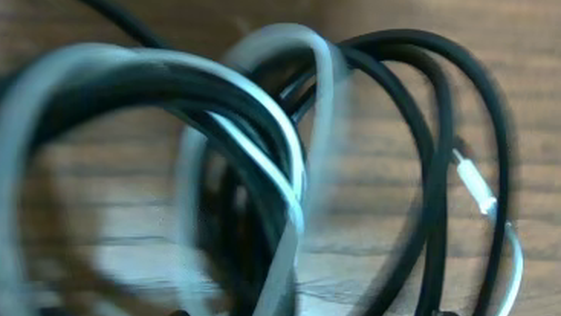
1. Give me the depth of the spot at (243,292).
16.1 centimeters
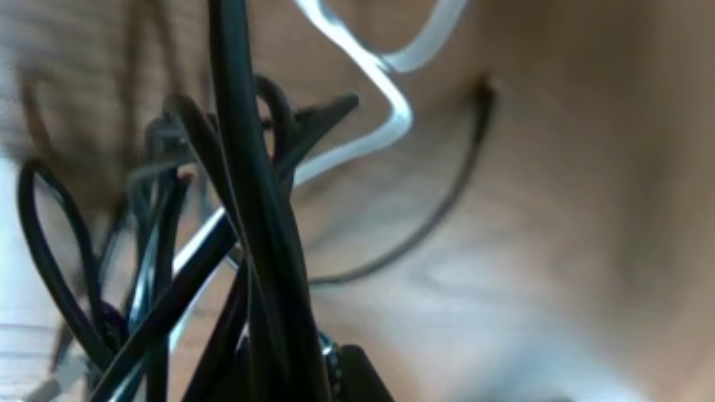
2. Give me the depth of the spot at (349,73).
24.6 centimeters
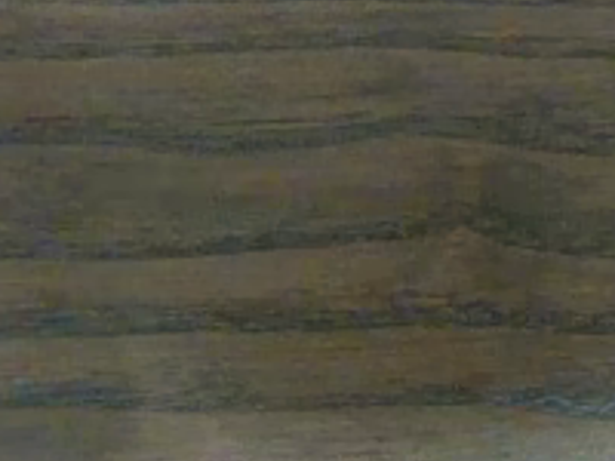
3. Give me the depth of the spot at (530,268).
11.9 centimeters
